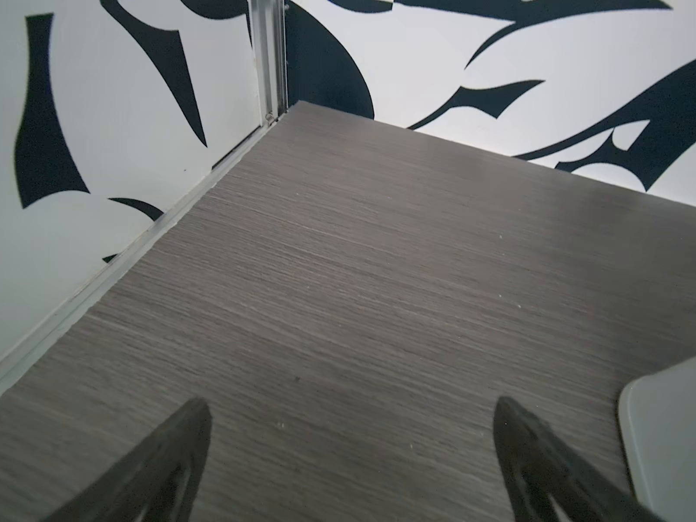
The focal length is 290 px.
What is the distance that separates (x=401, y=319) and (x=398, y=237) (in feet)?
0.269

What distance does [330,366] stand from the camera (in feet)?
0.599

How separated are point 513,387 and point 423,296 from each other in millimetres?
78

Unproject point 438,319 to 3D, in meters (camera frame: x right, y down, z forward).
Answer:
(0.066, 0.039, 0.215)

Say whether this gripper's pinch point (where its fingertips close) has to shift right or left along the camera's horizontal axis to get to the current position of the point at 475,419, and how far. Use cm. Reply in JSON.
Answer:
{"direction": "right", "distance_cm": 7.5}

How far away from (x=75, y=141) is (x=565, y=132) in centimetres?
51.3

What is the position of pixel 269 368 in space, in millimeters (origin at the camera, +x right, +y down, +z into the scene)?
(-47, 60, 177)

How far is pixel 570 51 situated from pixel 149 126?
450 mm

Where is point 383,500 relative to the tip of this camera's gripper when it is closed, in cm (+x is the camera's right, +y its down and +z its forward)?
(1.8, 6.0, 4.7)

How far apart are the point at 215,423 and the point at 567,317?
0.835 ft

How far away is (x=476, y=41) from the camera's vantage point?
329 millimetres

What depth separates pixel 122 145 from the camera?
0.260m

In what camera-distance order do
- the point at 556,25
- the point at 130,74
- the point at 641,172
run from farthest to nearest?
the point at 641,172, the point at 556,25, the point at 130,74

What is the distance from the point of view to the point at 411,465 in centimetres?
15.5

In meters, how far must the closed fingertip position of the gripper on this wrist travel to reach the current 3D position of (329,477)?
0.073

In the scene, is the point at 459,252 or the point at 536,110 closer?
the point at 459,252

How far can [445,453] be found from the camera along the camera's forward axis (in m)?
0.160

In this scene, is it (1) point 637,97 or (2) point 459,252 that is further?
(1) point 637,97

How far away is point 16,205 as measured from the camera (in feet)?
0.653

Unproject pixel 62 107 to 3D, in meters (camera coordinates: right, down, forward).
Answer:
(-0.210, -0.106, 0.208)

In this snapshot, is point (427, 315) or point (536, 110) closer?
point (427, 315)

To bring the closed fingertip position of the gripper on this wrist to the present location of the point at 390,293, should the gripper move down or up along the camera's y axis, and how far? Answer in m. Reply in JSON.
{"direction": "up", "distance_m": 0.025}

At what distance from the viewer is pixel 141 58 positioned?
0.254 metres

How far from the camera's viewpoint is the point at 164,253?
0.736 ft

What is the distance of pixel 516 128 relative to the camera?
0.378 m

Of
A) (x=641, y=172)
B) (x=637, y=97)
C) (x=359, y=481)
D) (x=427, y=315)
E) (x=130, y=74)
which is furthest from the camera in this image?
(x=641, y=172)

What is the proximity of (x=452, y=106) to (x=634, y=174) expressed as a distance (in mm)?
252
